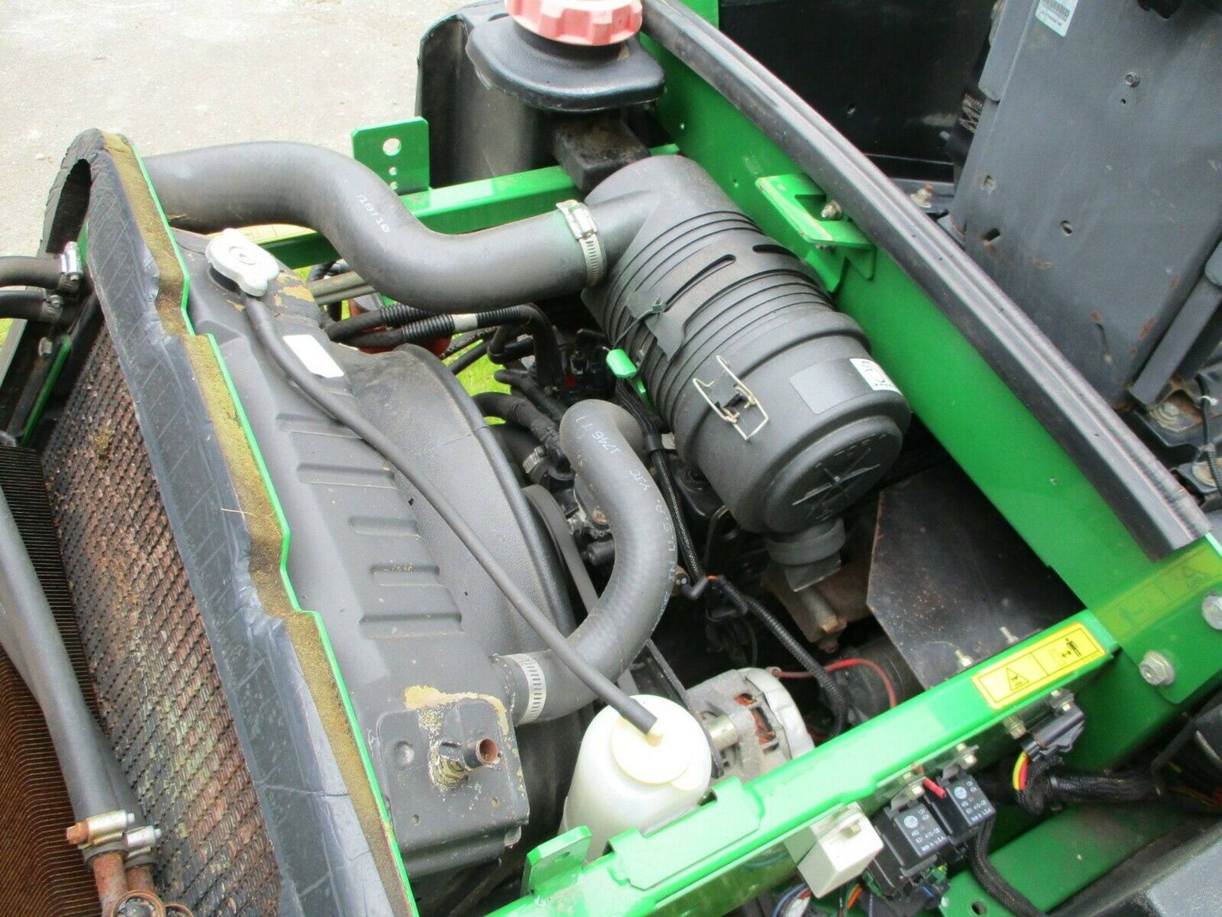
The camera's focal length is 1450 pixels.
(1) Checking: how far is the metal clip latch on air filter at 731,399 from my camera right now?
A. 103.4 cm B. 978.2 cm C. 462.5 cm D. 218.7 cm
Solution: A
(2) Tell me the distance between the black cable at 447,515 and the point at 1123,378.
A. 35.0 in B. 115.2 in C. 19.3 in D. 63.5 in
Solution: C
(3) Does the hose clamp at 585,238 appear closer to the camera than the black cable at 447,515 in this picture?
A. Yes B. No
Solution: B
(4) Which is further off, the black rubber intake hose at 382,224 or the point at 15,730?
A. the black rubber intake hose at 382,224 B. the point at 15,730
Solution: A
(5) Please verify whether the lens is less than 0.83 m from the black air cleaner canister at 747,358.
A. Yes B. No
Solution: B
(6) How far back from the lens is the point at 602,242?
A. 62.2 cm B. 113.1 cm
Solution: B
